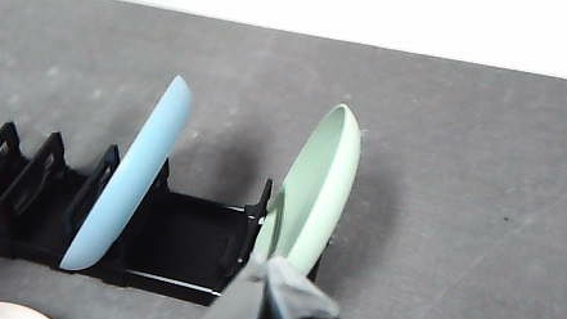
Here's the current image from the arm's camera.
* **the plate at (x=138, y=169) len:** 177 mm
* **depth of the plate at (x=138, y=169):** 434 mm
